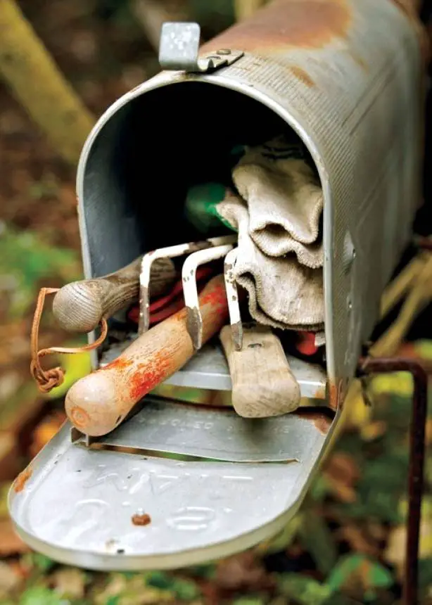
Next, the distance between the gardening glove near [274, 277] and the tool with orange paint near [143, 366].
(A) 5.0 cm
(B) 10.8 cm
B
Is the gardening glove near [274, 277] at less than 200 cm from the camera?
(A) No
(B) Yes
B
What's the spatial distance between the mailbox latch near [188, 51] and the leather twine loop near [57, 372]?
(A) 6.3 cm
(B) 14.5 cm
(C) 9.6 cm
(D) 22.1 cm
D
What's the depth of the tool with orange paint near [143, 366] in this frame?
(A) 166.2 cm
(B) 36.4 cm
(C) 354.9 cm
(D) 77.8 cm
D
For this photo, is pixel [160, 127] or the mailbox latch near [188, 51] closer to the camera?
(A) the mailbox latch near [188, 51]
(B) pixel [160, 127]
A
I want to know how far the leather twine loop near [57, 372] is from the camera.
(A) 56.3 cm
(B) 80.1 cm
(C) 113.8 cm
B
